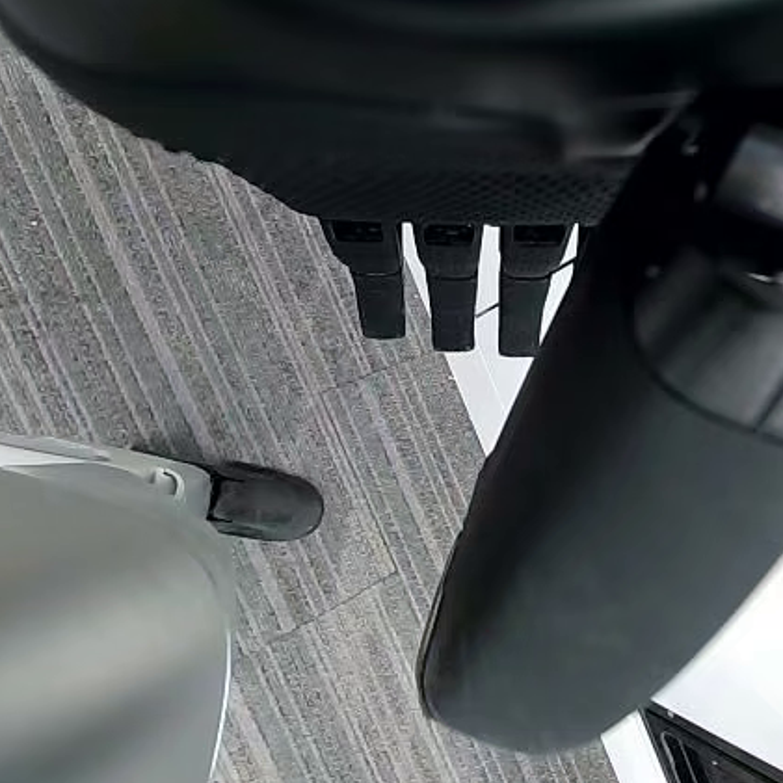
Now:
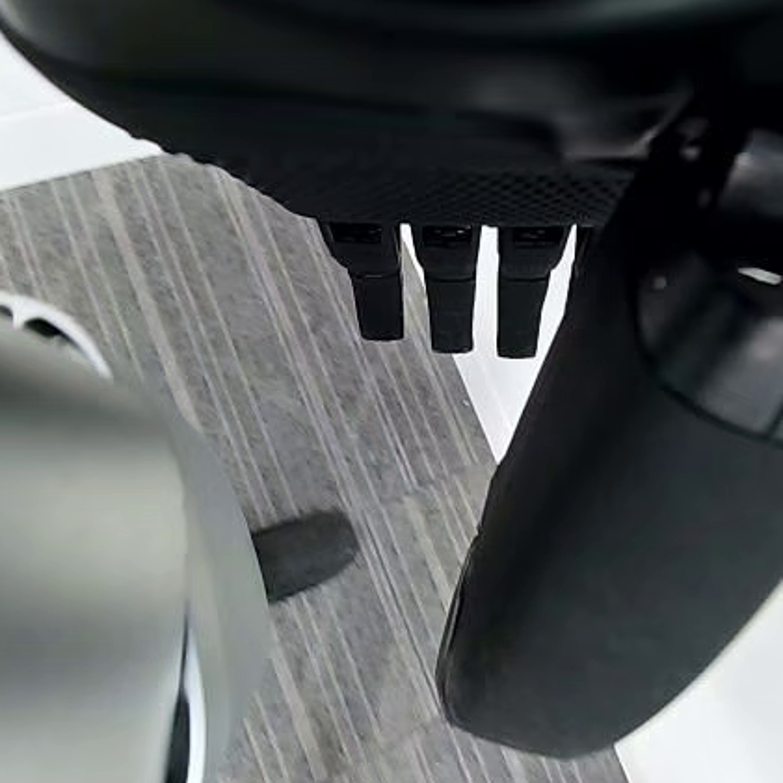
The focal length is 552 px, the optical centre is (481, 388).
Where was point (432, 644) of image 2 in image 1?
[387, 511]
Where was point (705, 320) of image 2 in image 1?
on the gripper
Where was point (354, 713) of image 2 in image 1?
[317, 571]
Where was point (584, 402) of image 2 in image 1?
on the gripper
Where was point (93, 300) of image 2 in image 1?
[18, 161]
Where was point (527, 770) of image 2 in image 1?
hidden
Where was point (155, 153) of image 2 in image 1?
hidden
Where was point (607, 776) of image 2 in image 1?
hidden
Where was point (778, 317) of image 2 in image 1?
on the gripper
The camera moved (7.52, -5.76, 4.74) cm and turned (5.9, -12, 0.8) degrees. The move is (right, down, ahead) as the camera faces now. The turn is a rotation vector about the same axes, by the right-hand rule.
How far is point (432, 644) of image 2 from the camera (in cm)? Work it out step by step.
Same point in image 1: (387, 511)
Lens distortion: small
Corrected for the turn = (387, 511) rotated by (-5.9, 12, -0.8) degrees = (505, 571)
Shift in x = 505 − 432 = 73 px
Pixels from centre = 505 − 481 = 24 px
Depth = (focal length × move right − pixels from centre × move ahead) ÷ shift = (552 × 7.52 − 24 × 4.74) ÷ 73 = (4151.04 − 113.76) ÷ 73 = 4037.28 ÷ 73 = 55.3 cm
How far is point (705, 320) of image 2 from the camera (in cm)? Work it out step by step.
Same point in image 1: it moves with the camera, so can't triangulate
Depth ≈ 4.5 cm
